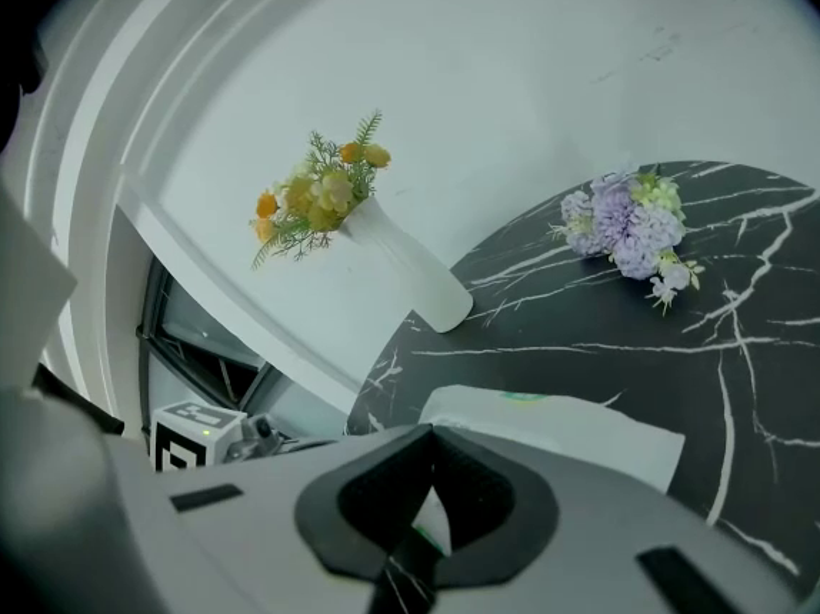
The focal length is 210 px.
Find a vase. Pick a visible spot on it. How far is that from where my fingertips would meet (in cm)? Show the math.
Where the fingertips would meet: at (428, 425), depth ~ 10.7 cm
Vase: at (430, 290), depth ~ 32.9 cm
Forward = object depth - fingertip depth = 32.9 - 10.7 = 22.2 cm
Right of the fingertips ~ -1.1 cm
Down from the fingertips ~ -10.5 cm
Distance = sqrt(forward**2 + right**2 + down**2) = sqrt(22.2**2 + (-1.1)**2 + (-10.5)**2) = 24.6 cm
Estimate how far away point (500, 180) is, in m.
0.490
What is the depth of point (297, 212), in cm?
24.6
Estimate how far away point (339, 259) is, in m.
0.533
